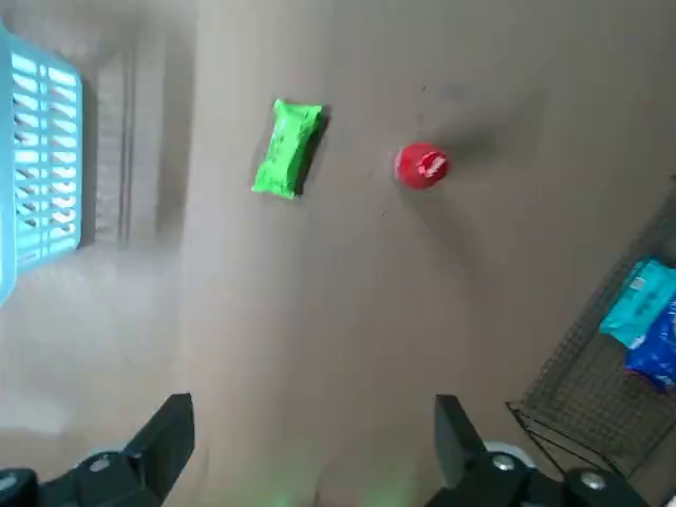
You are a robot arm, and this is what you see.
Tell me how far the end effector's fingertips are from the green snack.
42.2 centimeters
